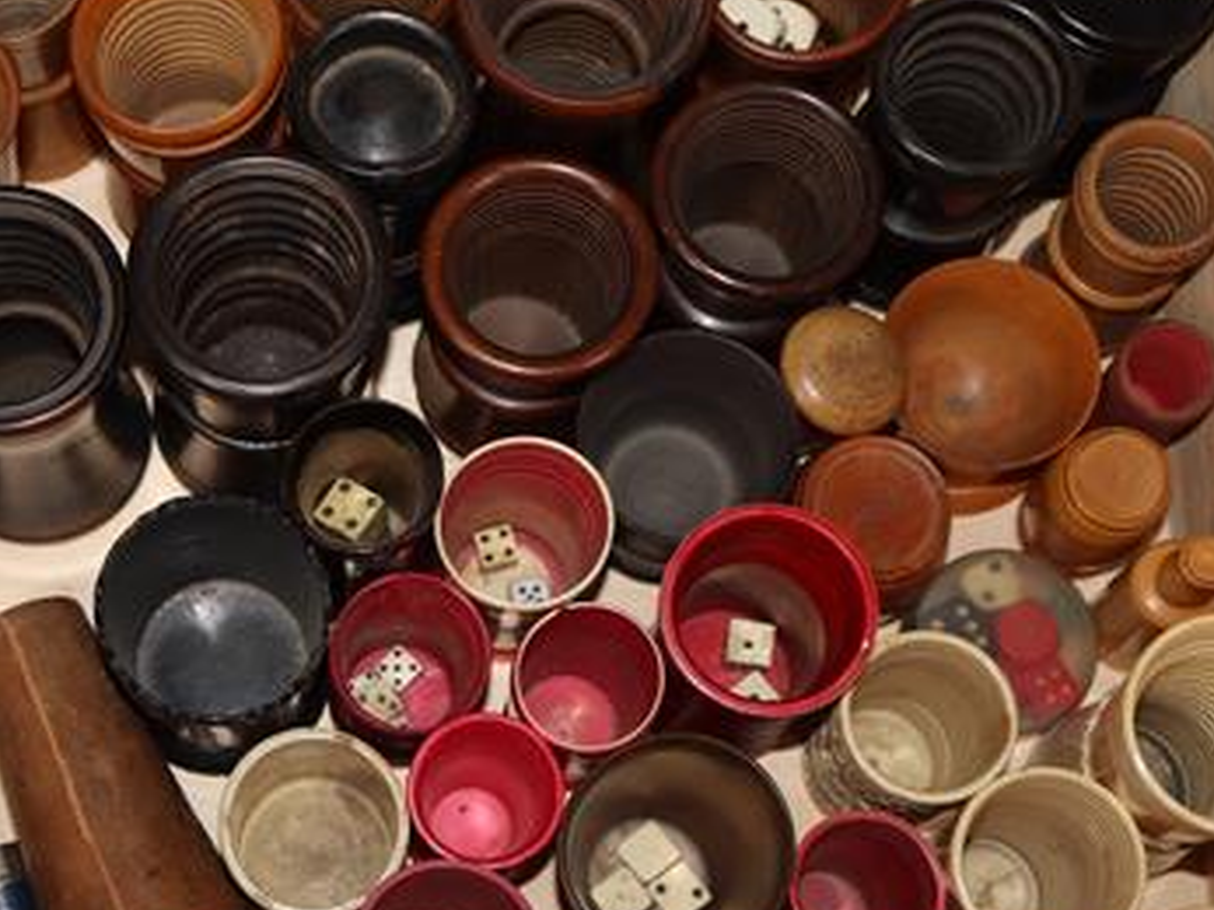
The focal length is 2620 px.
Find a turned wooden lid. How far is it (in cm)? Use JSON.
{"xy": [883, 505], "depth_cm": 77.3}
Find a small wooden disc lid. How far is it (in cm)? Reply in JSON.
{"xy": [844, 369], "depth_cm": 77.4}
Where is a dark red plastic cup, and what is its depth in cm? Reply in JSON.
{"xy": [778, 596], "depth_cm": 77.7}
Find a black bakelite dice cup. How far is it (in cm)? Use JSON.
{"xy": [15, 358], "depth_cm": 80.8}
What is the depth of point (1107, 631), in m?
0.786
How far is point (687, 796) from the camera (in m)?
0.756
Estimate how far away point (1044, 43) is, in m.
0.775
